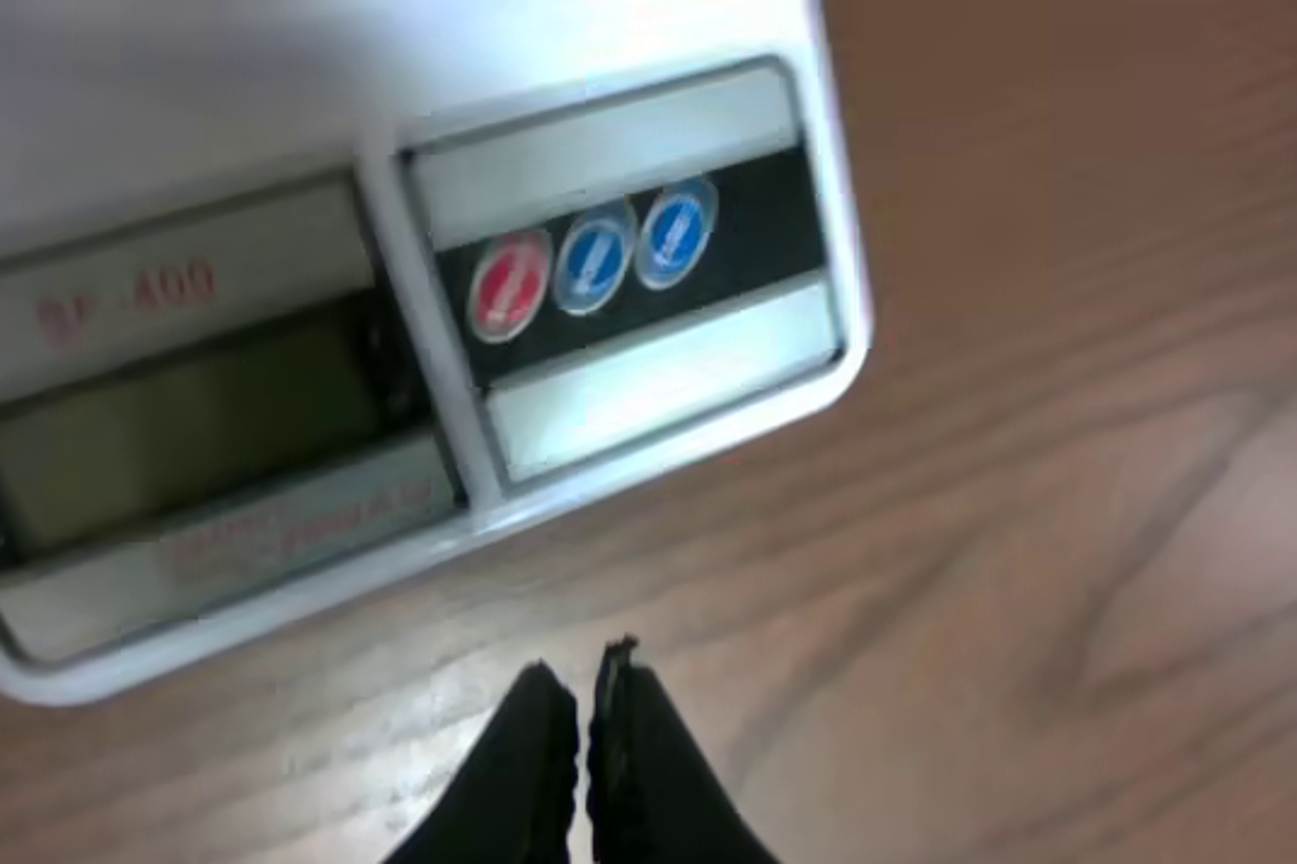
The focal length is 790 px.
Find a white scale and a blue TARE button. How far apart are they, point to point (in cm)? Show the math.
White scale: at (313, 279), depth ≈ 11.2 cm
Blue TARE button: at (678, 221), depth ≈ 12.8 cm
Gap in the image plane ≈ 5.5 cm
Depth gap = 12.8 - 11.2 = 1.6 cm
Straight-line distance = √(gap in the image plane² + depth gap²) = √(5.5² + 1.6²) = 5.7 cm
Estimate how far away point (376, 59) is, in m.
0.109
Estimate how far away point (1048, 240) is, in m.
0.174
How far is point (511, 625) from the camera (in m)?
0.146
